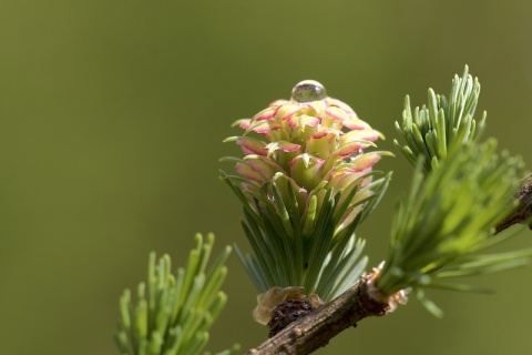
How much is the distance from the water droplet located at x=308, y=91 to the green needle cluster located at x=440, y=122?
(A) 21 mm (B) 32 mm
A
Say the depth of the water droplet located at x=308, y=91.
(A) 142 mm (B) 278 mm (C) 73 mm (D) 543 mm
A
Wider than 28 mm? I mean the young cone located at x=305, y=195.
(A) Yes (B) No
B
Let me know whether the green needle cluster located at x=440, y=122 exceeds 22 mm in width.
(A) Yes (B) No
B
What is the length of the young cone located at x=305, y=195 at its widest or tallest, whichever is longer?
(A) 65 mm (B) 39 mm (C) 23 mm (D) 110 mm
C
